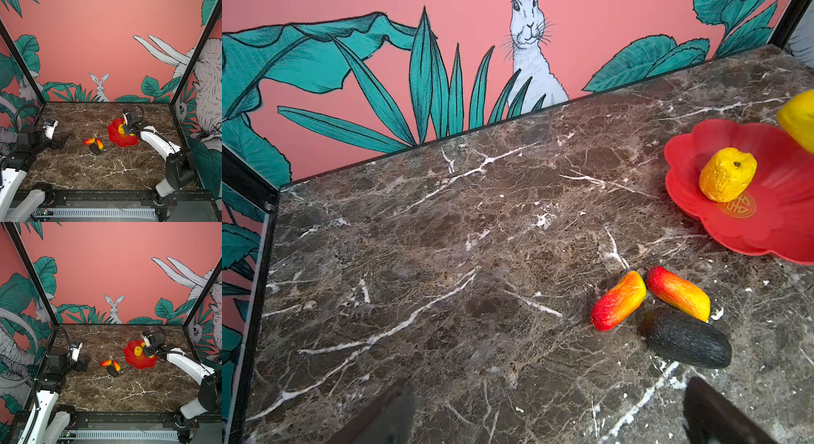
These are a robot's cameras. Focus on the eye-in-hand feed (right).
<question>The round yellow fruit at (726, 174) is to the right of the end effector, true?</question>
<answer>yes</answer>
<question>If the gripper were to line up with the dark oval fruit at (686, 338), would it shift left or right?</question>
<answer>Going by the photo, right.</answer>
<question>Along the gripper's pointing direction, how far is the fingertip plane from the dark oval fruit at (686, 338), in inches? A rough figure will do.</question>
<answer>I'd say 6 inches.</answer>
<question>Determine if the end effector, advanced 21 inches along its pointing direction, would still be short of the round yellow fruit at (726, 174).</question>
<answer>no</answer>
